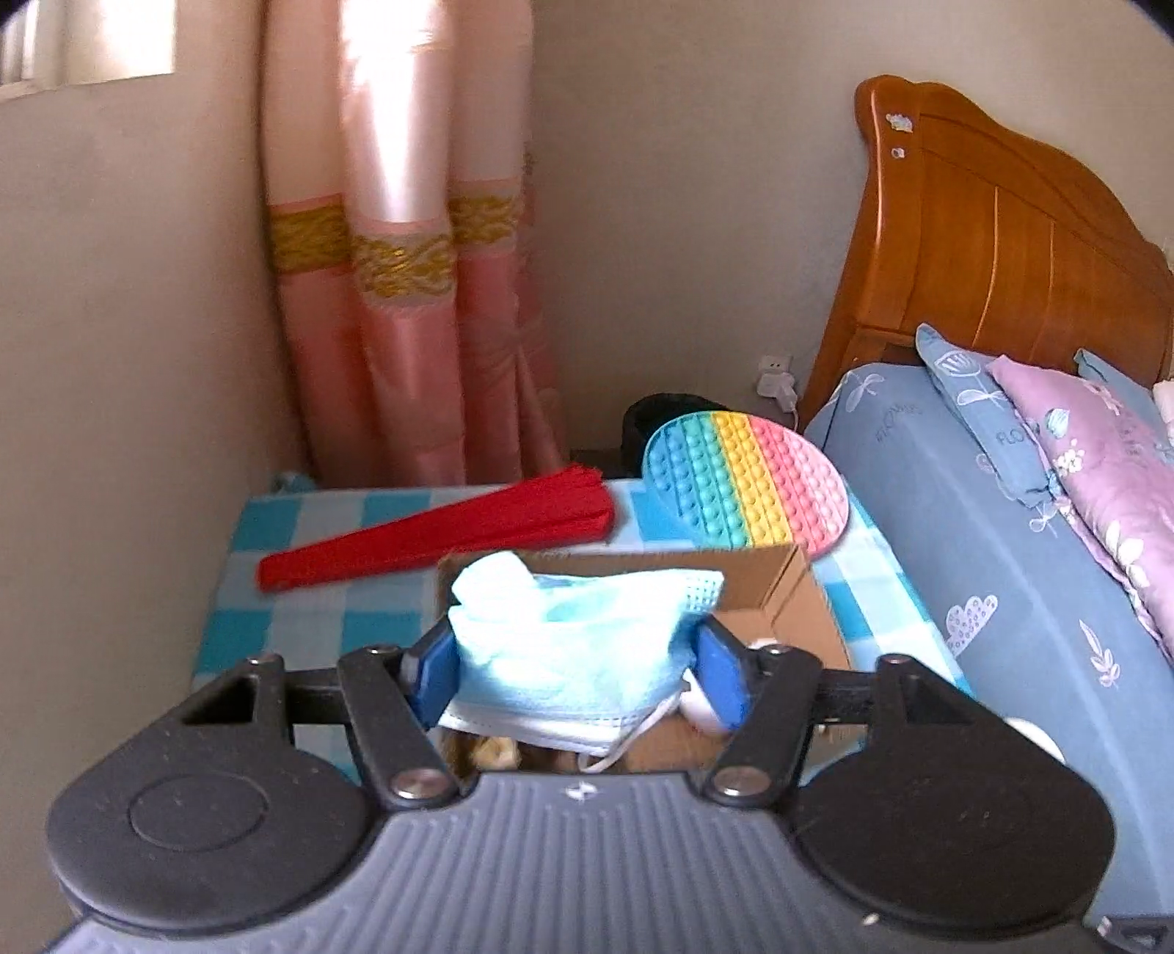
> Is the light blue face mask too wide to fit between the fingers when they open to 5in? True or false?
false
> which way does the cardboard box at pixel 772,597 need to move to get to the light blue face mask? left or right?
left
> To reach where the light blue face mask sits, must the cardboard box at pixel 772,597 move closer to the camera or farther from the camera?
closer
